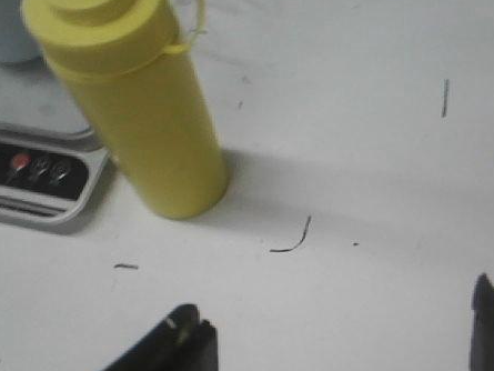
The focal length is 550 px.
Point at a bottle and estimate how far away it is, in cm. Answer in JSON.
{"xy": [139, 92], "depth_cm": 25.7}
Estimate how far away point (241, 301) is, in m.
0.345
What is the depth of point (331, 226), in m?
0.371
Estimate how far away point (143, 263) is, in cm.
35.7
